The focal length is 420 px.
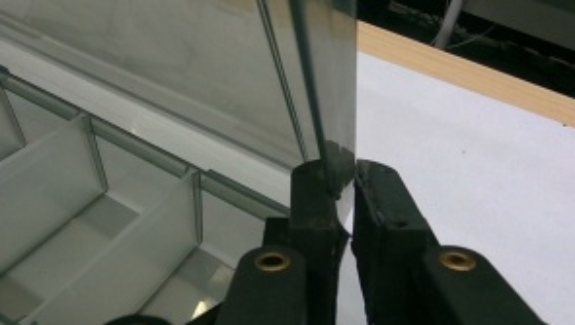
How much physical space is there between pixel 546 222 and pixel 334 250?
164 mm

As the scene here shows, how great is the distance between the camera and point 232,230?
0.478ft

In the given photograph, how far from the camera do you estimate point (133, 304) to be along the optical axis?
0.136 m

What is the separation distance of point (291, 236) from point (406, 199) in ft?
0.086

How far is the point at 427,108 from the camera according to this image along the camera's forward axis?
0.254m

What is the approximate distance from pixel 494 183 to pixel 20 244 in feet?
0.683

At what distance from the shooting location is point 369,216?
0.083 m

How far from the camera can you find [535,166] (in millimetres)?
224

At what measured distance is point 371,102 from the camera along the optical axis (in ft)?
0.827

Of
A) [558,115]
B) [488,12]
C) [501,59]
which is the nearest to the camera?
[558,115]

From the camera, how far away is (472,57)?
5.508ft

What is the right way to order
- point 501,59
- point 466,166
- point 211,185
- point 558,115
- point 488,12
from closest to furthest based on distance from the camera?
1. point 211,185
2. point 466,166
3. point 558,115
4. point 488,12
5. point 501,59

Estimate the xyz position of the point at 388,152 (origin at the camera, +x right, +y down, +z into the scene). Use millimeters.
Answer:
(53, -5, 220)

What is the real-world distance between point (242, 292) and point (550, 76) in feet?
6.389

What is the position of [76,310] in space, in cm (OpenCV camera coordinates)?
(-5.5, 3.9, 11.1)

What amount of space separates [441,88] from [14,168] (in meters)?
0.236

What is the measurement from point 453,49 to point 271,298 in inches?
71.10

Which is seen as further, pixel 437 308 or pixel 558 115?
pixel 558 115

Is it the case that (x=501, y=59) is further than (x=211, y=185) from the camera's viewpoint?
Yes

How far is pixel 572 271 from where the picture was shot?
17.6 cm

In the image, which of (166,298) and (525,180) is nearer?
(166,298)

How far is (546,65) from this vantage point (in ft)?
5.651

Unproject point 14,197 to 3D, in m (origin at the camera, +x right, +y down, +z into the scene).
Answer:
(-0.088, 0.011, 0.140)
